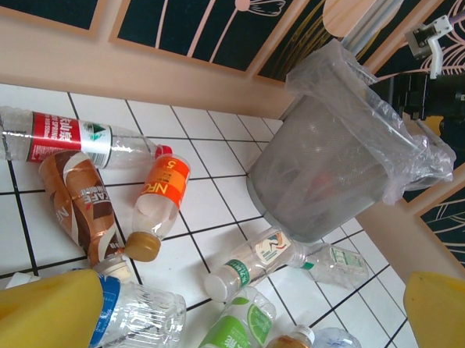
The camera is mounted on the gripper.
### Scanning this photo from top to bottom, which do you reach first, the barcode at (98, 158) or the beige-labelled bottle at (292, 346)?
the barcode

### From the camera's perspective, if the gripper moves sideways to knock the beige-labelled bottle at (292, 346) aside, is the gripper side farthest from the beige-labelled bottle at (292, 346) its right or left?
left

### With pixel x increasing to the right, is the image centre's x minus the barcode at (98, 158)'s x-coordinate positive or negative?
positive

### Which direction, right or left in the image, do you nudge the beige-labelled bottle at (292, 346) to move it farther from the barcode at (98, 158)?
right

